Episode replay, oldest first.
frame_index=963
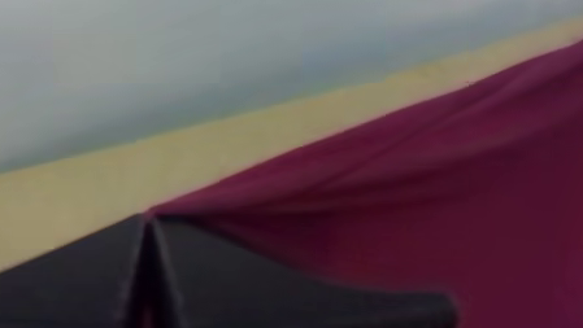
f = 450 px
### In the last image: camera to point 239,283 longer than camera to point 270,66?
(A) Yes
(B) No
B

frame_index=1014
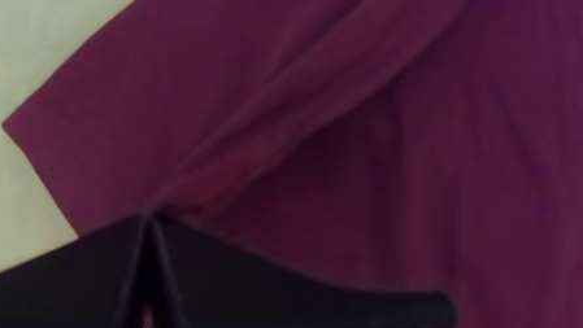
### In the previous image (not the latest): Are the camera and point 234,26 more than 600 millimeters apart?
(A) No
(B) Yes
A

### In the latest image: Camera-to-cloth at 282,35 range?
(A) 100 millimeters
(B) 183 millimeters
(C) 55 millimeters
B

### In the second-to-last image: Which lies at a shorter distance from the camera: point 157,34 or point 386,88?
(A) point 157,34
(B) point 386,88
A

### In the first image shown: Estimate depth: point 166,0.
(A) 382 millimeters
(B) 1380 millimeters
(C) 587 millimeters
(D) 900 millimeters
A

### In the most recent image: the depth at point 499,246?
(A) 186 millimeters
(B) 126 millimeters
A

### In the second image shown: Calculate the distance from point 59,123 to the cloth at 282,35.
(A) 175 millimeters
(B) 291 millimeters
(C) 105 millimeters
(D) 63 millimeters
C

